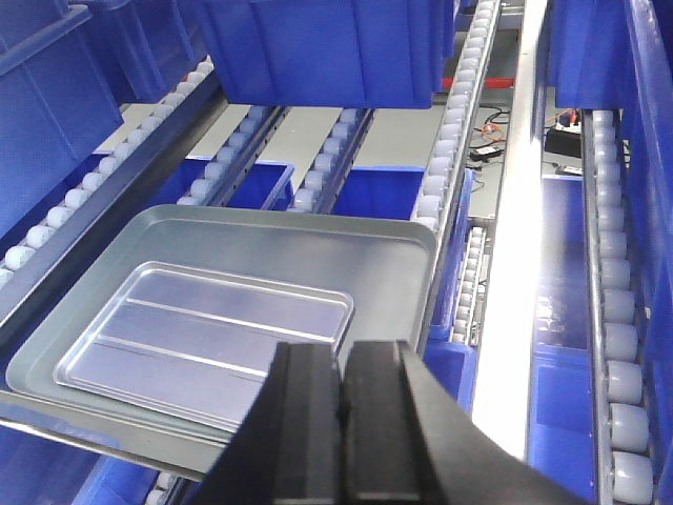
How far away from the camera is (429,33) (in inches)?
24.53

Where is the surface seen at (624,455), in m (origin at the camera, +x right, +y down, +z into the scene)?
(0.182, 0.139, 0.330)

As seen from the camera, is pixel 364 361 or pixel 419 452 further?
pixel 364 361

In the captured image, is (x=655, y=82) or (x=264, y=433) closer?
(x=264, y=433)

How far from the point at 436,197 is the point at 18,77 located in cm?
48.2

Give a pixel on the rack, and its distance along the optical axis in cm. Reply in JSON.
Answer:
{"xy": [432, 182], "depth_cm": 59.5}

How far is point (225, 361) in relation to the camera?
42.3 centimetres

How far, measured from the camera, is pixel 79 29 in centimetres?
65.8

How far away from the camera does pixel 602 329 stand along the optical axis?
0.423 metres

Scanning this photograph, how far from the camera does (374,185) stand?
1.296 m

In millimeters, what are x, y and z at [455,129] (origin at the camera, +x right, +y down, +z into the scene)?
(153, -135, 665)

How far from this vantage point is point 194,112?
0.730 m

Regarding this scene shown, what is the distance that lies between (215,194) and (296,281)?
202 millimetres

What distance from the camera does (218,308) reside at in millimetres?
472

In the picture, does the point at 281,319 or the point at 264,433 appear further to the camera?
the point at 281,319

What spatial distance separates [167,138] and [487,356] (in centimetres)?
50.9

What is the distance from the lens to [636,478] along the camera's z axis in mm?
320

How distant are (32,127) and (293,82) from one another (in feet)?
1.082
